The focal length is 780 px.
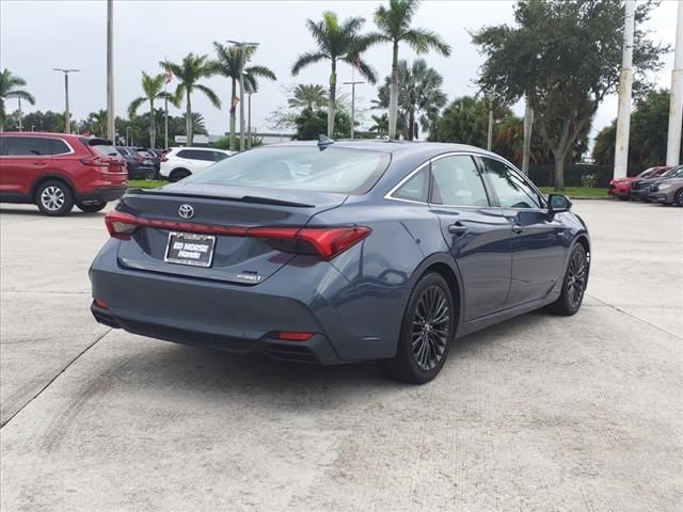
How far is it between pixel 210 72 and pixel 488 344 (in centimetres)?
5019

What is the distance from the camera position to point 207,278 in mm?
4133

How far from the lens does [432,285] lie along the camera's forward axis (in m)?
4.66

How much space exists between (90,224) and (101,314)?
10281 mm

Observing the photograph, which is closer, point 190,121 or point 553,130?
point 553,130

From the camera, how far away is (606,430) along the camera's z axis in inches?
161

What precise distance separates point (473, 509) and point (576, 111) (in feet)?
125

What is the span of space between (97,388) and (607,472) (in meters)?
2.89

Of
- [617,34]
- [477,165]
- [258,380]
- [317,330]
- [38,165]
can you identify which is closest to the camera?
[317,330]

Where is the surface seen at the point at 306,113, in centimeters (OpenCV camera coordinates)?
(-347, -1425, 7781)

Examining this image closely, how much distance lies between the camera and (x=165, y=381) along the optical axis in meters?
4.75

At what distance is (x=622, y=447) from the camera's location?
3.85m

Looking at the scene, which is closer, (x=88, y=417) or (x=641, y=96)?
(x=88, y=417)

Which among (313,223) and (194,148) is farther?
(194,148)

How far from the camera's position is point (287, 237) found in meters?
3.98

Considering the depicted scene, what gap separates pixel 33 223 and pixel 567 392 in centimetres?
1200

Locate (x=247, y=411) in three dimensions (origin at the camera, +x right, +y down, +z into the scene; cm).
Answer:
(-51, 85, 424)

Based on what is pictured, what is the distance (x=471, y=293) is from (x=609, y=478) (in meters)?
1.81

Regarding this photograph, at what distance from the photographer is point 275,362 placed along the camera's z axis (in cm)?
515

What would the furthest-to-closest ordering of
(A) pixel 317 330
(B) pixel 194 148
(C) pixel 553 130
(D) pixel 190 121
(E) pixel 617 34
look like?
(D) pixel 190 121 > (C) pixel 553 130 > (E) pixel 617 34 > (B) pixel 194 148 > (A) pixel 317 330

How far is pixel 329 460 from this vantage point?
362cm

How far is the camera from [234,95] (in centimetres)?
5406

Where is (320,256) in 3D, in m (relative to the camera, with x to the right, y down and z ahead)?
(-0.11, 0.00, 3.99)
